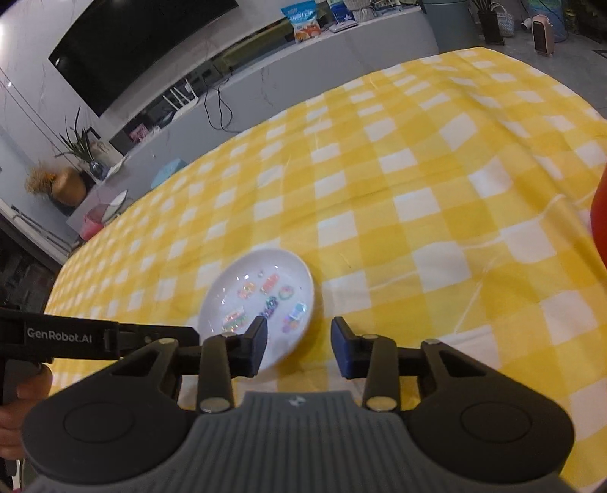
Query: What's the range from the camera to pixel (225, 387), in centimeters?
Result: approximately 6.3cm
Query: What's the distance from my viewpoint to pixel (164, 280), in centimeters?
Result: approximately 29.0cm
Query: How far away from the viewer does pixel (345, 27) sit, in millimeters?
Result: approximately 1126mm
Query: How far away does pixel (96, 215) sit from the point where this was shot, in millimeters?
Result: approximately 1496mm
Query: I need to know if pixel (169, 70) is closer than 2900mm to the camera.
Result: yep
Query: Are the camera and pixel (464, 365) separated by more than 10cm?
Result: nope
